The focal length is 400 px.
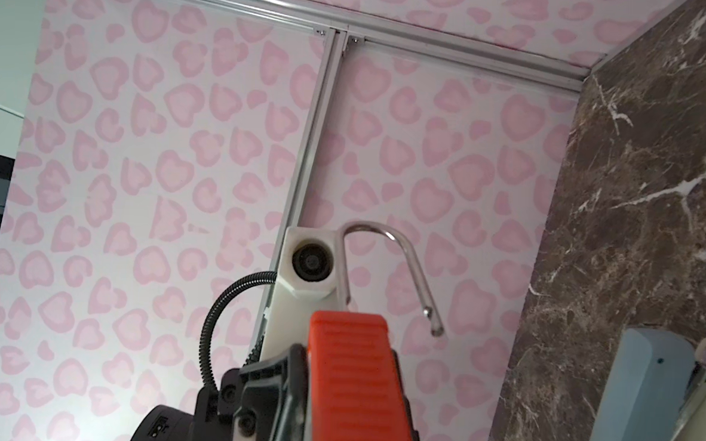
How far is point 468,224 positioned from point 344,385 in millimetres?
657

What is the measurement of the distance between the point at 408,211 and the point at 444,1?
29.8 centimetres

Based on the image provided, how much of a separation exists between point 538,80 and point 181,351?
0.75m

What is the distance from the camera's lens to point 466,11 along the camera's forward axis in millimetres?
640

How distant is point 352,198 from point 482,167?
0.23 metres

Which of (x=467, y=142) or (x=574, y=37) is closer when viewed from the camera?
(x=574, y=37)

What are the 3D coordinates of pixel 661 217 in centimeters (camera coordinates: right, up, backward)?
(28.4, 0.0, -40.3)

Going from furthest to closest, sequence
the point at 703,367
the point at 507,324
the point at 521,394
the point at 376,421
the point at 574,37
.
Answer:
1. the point at 507,324
2. the point at 574,37
3. the point at 521,394
4. the point at 703,367
5. the point at 376,421

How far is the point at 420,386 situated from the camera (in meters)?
0.69

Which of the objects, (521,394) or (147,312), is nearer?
(521,394)

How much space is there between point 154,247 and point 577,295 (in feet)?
2.19

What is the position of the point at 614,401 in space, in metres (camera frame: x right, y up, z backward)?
(0.186, -0.122, -0.295)

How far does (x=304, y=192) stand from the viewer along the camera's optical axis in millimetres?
684

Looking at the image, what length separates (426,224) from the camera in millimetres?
714

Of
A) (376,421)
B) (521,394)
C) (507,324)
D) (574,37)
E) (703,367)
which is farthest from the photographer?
(507,324)

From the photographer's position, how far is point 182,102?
733mm

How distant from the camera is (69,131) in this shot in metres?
0.73

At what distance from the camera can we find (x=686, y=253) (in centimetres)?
36.0

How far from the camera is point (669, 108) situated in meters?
0.44

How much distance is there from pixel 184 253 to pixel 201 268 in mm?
42

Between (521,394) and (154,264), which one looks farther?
(154,264)

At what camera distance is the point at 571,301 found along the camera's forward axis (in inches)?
19.91

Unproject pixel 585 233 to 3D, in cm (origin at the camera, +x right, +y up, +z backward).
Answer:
(28.2, -1.8, -52.3)
